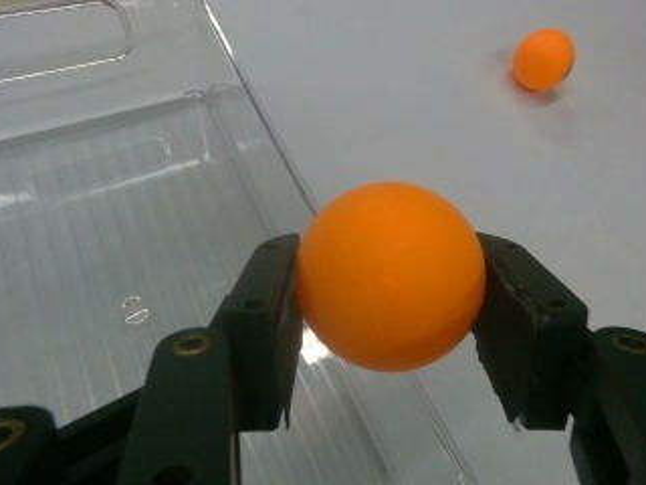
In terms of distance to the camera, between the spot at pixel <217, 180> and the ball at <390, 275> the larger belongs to the spot at pixel <217, 180>.
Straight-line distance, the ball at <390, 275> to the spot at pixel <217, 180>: 198 mm.
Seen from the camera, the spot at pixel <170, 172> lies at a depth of 247 mm.
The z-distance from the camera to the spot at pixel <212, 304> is 216 mm.
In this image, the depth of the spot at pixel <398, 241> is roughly 68 mm.
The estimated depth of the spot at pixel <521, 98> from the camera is 307 mm.
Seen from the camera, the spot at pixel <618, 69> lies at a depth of 334 mm.
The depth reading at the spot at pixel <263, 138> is 265 mm.
